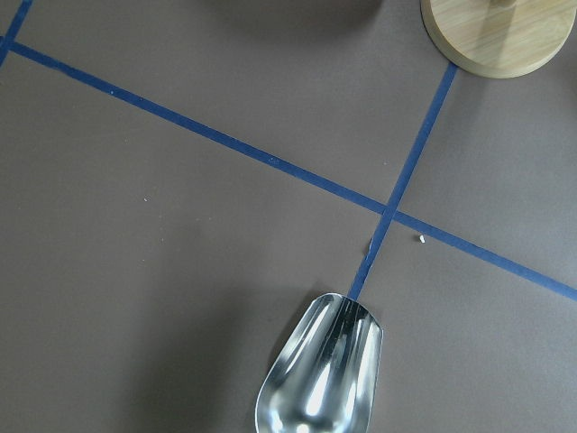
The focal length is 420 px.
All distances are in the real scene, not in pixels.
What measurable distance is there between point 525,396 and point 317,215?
0.261m

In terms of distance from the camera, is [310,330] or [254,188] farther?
[254,188]

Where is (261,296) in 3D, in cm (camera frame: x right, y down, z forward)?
(-2.6, 7.6, 39.2)

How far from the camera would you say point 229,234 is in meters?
0.394

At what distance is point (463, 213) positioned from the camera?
0.401 meters

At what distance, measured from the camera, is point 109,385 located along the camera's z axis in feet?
1.257

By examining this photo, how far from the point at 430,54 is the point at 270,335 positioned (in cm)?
31.2

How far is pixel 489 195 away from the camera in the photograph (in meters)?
0.403

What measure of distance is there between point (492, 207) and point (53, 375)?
1.448ft

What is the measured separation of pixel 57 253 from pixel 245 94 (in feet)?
0.761

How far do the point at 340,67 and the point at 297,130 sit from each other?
0.075 meters

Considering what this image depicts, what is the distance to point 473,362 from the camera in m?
0.394

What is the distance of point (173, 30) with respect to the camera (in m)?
0.402

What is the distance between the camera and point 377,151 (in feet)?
1.318

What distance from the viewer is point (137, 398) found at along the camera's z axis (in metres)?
0.383

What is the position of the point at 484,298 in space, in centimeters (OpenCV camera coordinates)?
(18.6, 7.9, 39.8)

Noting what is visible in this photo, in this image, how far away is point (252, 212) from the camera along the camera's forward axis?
1.298 ft

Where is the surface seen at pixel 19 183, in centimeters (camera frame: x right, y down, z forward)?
(-25.4, -3.0, 39.0)

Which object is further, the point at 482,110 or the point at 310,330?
the point at 482,110

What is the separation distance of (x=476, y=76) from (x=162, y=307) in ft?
1.230

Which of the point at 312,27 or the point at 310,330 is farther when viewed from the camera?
the point at 312,27
